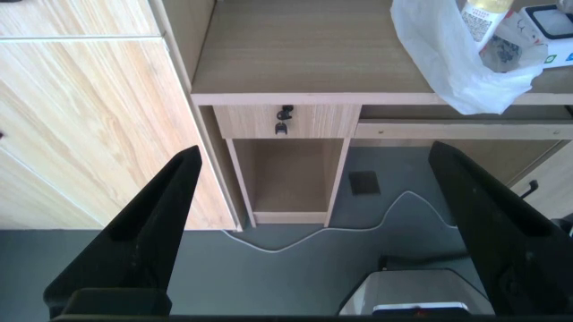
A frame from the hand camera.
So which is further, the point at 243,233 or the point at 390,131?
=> In this photo, of the point at 243,233 and the point at 390,131, the more distant one is the point at 243,233.
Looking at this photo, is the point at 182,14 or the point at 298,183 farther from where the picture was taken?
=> Comparing the point at 182,14 with the point at 298,183, the object at greater depth is the point at 298,183.
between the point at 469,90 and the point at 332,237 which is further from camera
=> As for the point at 469,90 and the point at 332,237, the farther away is the point at 332,237.
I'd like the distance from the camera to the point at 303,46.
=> The photo places the point at 303,46 at a depth of 0.628m.
